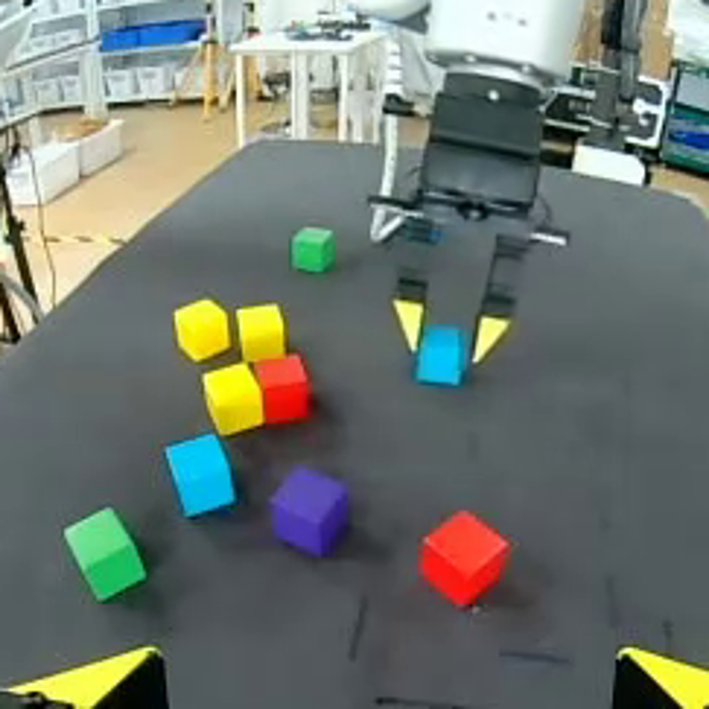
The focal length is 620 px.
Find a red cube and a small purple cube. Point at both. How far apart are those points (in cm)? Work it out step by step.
Red cube: pixel (462, 558), depth ≈ 29.0 cm
Small purple cube: pixel (313, 506), depth ≈ 30.5 cm
Difference across the image ≈ 7.7 cm
Depth difference = 30.5 - 29.0 = 1.5 cm
Distance = sqrt(difference across the image^2 + depth difference^2) = sqrt(7.7^2 + 1.5^2) = 7.8 cm
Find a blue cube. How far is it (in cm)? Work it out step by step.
Location: (196, 462)
Edges: (191, 442), (213, 508)
Size in pixels = sqrt((213 - 191)^2 + (508 - 442)^2) = 70 px
Real size ≈ 3.9 cm
Distance from the camera = focal length * real size / size in pixels = 620 * 3.9 / 70 = 34.5 cm
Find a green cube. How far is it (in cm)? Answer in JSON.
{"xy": [106, 552], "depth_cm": 27.0}
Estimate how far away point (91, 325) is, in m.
0.467
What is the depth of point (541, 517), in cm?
34.4
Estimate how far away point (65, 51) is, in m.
2.586
